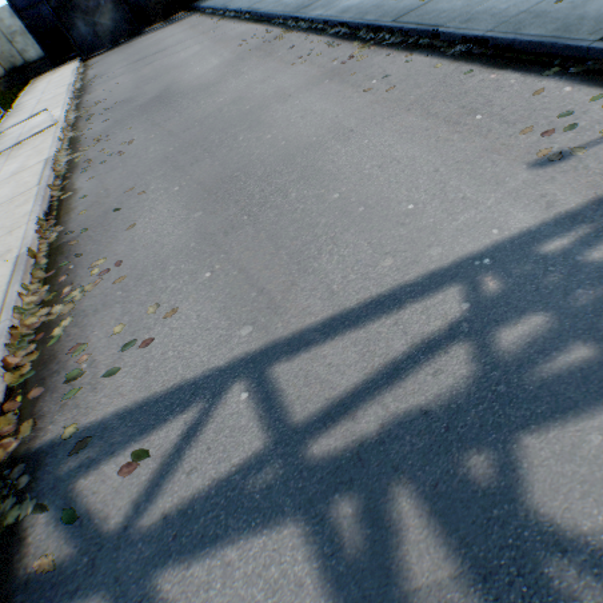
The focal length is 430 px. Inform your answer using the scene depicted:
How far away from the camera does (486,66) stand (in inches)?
225

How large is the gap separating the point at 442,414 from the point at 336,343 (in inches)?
39.8

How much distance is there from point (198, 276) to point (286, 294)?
1.28 m

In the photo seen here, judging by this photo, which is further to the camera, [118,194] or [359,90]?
[118,194]

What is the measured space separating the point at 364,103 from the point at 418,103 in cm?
99

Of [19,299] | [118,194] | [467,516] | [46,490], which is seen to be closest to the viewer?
[467,516]

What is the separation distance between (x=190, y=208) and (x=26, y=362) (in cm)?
265

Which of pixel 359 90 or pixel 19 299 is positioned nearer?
pixel 19 299

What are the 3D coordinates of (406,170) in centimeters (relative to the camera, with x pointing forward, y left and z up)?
(469, -121, 152)

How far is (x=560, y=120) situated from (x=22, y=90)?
28.5 m

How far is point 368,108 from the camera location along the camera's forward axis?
6.20m

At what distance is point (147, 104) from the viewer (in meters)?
11.6

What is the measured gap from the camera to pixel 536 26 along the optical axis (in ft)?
18.2

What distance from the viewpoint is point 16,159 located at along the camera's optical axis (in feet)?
37.8

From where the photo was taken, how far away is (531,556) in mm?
2076

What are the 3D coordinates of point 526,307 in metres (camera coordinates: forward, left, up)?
(2.93, -1.61, -0.04)

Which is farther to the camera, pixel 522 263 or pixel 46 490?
pixel 46 490

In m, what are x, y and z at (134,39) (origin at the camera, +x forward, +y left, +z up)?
(24.82, 9.83, 15.57)

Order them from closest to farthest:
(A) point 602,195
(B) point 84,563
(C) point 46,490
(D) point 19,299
(B) point 84,563
(A) point 602,195
(C) point 46,490
(D) point 19,299

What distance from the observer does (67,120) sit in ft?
44.4

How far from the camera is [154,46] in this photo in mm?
19696

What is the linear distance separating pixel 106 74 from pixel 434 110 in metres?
18.2

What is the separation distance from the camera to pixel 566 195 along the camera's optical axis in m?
3.47
